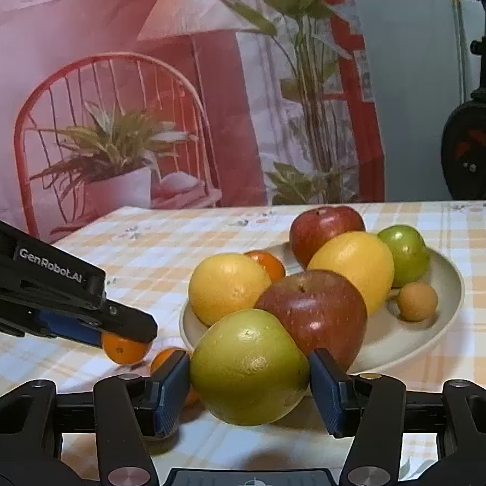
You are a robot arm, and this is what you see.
If a portrait-mode effect kept the foreground crisp and blurred the background, which of the dark apple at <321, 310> or the yellow-green fruit at <248, 372> would end up sharper?
The yellow-green fruit
If the dark apple tows the yellow-green fruit at <248, 372> behind it, which way is the pair heading in the image, left or right?
Right
If the camera were pointing due north, would the dark apple be east or west of the yellow-green fruit at <248, 372>?
East
Suppose a depth-based mist overlay is applied to the picture. Which of the dark apple or the yellow-green fruit at <248, 372> would be hidden less by the mist?
The yellow-green fruit
